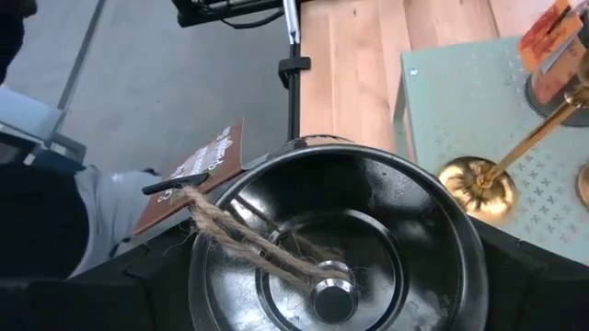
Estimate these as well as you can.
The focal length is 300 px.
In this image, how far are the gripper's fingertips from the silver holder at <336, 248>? 1.2 in
